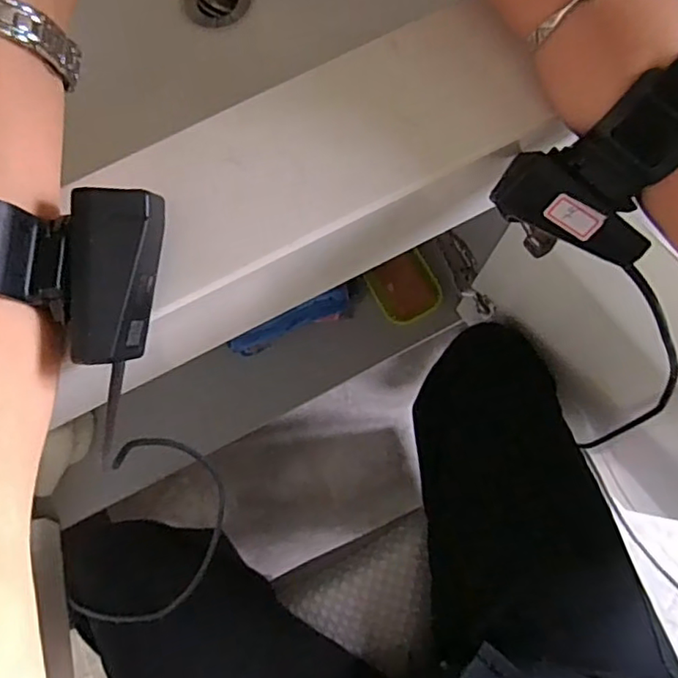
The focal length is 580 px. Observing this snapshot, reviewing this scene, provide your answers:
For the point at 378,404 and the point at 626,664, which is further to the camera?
the point at 378,404

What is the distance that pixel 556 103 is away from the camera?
0.257 metres

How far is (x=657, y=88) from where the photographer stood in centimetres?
22.3

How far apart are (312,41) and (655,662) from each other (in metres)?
0.594

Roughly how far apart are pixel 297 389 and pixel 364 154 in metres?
0.579

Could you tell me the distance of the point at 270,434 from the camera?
1.088 m

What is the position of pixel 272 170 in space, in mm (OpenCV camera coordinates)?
(-32, -81, 271)

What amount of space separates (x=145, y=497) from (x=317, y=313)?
0.552 m

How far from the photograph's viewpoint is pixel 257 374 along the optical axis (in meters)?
0.805

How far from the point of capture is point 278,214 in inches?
10.51

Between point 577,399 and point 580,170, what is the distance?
43.2cm

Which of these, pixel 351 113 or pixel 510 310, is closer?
pixel 351 113

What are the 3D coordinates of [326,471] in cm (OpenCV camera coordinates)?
(-2.3, 23.1, 106.1)

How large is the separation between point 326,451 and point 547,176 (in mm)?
859

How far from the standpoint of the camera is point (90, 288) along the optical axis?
0.224 meters

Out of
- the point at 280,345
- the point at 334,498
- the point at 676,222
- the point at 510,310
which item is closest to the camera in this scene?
the point at 676,222

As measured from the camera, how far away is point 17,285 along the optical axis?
0.711 ft

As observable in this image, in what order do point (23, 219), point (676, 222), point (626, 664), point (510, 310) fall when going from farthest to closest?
point (510, 310) → point (626, 664) → point (676, 222) → point (23, 219)

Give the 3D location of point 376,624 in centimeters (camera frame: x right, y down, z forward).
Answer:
(3.4, 26.4, 57.6)

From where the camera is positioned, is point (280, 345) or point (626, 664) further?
point (280, 345)

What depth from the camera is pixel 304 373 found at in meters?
0.821

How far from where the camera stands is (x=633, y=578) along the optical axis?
0.548 meters

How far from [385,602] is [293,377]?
325 millimetres
